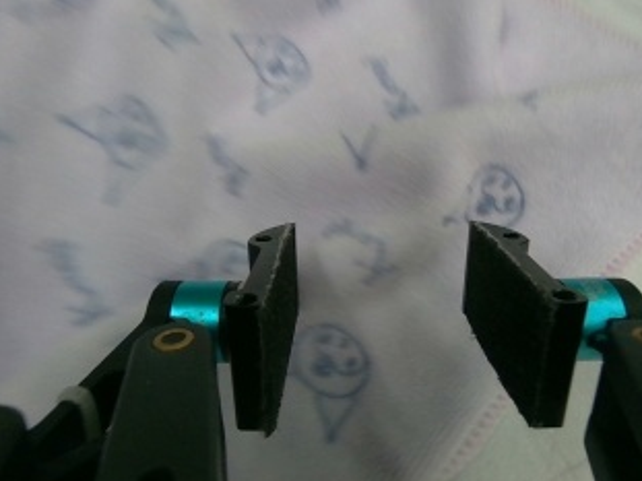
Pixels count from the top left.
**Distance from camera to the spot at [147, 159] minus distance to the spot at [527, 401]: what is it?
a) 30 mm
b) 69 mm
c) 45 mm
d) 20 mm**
b

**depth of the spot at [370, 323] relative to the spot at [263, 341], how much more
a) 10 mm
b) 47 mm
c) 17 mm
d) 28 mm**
b

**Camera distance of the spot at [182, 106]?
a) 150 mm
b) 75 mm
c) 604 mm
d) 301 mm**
a

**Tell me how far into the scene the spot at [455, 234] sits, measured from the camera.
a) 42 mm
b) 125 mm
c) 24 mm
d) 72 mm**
b

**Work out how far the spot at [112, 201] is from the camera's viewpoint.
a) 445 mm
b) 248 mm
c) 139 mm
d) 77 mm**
c

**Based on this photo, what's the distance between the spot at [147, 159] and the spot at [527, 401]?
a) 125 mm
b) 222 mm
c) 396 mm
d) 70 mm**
a

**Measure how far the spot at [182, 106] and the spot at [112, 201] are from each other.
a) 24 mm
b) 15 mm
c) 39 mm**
c

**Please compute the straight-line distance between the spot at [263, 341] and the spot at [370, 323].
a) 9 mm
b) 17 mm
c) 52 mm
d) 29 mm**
c

